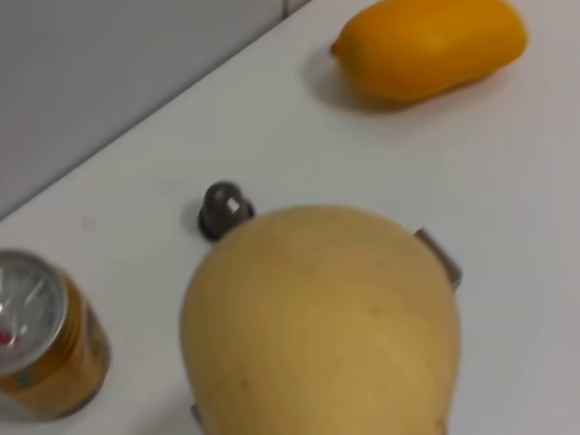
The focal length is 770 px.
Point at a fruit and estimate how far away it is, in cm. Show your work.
Position in the image: (417, 43)
Opposite edges: (343, 71), (512, 8)
Size in pixels = sqrt((512 - 343)^2 + (71 - 8)^2) = 180 px
True size: about 10.9 cm
Distance = focal length * true size / size in pixels = 770 * 10.9 / 180 = 46.6 cm
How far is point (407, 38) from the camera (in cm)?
44.3
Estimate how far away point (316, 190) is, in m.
0.468
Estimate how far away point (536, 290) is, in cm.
44.3
